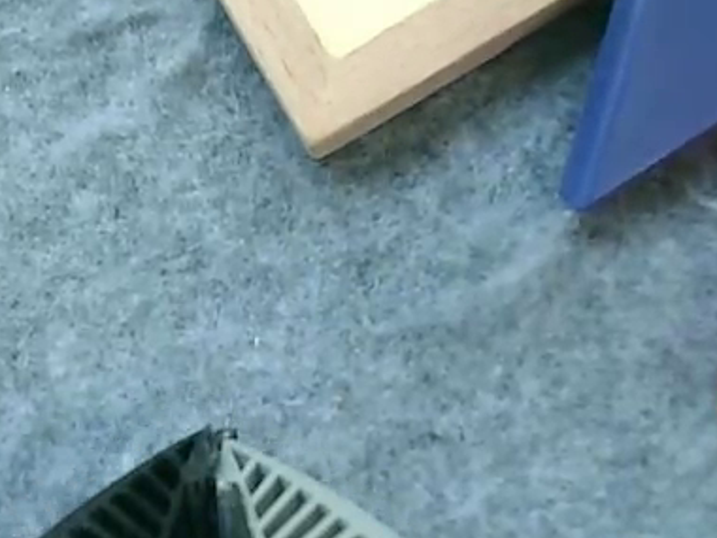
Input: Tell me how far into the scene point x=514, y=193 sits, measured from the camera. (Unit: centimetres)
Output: 13.3 centimetres
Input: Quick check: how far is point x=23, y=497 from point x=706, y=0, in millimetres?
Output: 123 millimetres
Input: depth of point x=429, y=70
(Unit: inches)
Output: 5.0 inches
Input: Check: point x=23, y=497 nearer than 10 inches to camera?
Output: yes
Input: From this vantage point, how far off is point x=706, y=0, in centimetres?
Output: 12.2 centimetres
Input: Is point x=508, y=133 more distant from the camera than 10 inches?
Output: no
